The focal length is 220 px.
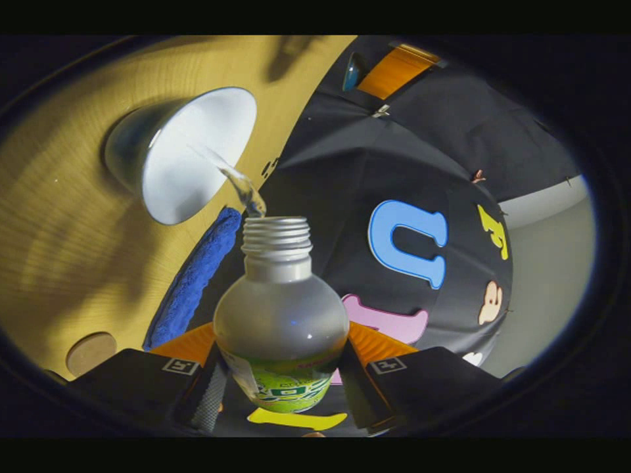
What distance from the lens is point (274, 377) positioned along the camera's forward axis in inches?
2.97

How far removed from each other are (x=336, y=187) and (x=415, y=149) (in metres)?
0.28

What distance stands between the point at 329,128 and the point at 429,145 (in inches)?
11.92

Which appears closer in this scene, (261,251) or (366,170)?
(261,251)

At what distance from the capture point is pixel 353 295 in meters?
0.49

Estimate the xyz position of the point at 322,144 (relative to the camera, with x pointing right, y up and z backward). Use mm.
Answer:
(29, 299, -554)

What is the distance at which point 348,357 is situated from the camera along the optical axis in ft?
0.29

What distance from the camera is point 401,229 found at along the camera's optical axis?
22.30 inches

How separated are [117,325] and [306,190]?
1.848 ft

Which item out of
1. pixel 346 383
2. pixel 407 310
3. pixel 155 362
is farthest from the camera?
pixel 407 310

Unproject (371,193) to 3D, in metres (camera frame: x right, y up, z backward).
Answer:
(0.160, 0.136, -0.564)

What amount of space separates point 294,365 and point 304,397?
0.153 ft

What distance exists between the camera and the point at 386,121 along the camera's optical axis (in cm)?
49.7

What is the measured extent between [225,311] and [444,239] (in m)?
0.65

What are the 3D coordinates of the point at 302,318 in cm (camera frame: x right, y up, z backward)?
(-0.4, -3.7, -7.7)

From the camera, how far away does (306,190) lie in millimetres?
592

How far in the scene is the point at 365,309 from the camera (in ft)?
1.57

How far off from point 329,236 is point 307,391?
486mm

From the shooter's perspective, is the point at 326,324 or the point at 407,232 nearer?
the point at 326,324

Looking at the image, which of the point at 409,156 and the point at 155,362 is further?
the point at 409,156

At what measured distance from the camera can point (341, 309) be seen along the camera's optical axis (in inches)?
3.71

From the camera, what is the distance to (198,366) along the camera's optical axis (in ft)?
0.20

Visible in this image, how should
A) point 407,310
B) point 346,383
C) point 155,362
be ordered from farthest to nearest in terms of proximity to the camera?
1. point 407,310
2. point 346,383
3. point 155,362
